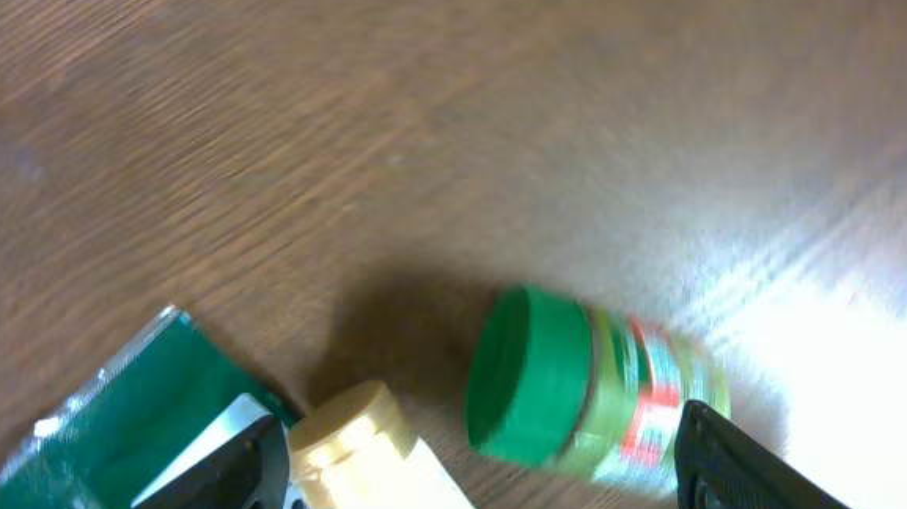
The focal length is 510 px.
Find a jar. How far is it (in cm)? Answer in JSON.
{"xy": [585, 377], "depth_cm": 17.5}
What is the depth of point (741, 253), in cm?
26.0
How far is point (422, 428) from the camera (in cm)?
23.1
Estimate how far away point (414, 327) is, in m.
0.228
